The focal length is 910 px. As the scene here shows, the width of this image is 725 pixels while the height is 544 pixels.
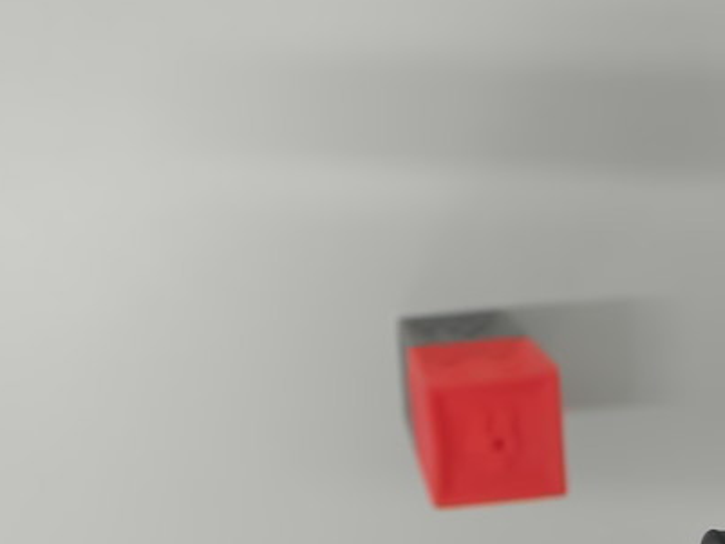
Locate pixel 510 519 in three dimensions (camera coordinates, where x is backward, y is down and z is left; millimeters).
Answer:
(-475, 130, -77)

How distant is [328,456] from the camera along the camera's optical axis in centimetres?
46.5

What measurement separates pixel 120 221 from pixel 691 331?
0.29 meters

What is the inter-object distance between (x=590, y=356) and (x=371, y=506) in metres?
0.14

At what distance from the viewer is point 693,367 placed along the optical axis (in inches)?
18.40

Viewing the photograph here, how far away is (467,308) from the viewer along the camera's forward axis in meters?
0.46

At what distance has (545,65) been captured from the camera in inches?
17.39

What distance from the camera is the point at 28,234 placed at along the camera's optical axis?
0.44 metres

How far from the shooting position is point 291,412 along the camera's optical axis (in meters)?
0.46

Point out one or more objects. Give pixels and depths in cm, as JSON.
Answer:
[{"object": "pale grey tabletop", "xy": [85, 197], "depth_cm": 44.1}, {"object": "grey block", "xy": [454, 328], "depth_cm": 45.6}, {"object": "red cube", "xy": [487, 423], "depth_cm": 36.2}]

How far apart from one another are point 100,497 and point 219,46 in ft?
0.76

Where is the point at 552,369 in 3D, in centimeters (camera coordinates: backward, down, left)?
(-36.0, 3.8, -7.5)

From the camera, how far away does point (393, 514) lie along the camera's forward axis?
1.546ft

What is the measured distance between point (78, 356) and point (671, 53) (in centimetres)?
32.2

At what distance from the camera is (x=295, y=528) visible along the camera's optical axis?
18.51 inches
